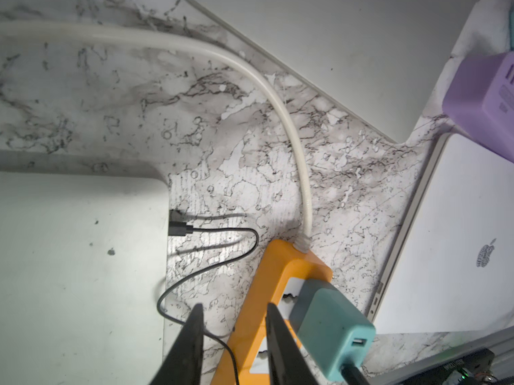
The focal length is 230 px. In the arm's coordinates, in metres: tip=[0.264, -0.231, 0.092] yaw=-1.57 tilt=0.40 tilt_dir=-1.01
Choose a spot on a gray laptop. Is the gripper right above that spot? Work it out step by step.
Gray laptop: at (363, 38)
Spot straight below the gripper: (192, 231)
Offset right in the image ~ 0.122 m
Offset up in the image ~ 0.126 m
Image right, in the arm's axes = (cos(yaw), sin(yaw)) = (cos(-1.57), sin(-1.57)) = (0.001, -1.000)
Image up, in the arm's axes = (-sin(yaw), cos(yaw)) = (1.000, 0.001)
Move = offset right * image right + offset up * image up = 0.122 * (0.001, -1.000) + 0.126 * (1.000, 0.001) = (0.126, -0.122) m
New position = tip + move = (0.264, -0.231) + (0.126, -0.122) = (0.390, -0.353) m
Distance to move = sqrt(0.126**2 + (-0.122)**2) = 0.175 m
Lined up (within 0.02 m)? 0.175 >= 0.02, so no
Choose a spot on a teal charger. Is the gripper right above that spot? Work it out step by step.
Teal charger: at (334, 330)
Spot straight below the gripper: (192, 231)
Offset right in the image ~ 0.074 m
Offset up in the image ~ -0.046 m
Image right, in the arm's axes = (cos(yaw), sin(yaw)) = (cos(-1.57), sin(-1.57)) = (0.001, -1.000)
Image up, in the arm's axes = (-sin(yaw), cos(yaw)) = (1.000, 0.001)
Move = offset right * image right + offset up * image up = 0.074 * (0.001, -1.000) + (-0.046) * (1.000, 0.001) = (-0.046, -0.074) m
New position = tip + move = (0.264, -0.231) + (-0.046, -0.074) = (0.218, -0.305) m
Distance to move = sqrt((-0.046)**2 + (-0.074)**2) = 0.087 m
Lined up (within 0.02 m)? 0.087 >= 0.02, so no
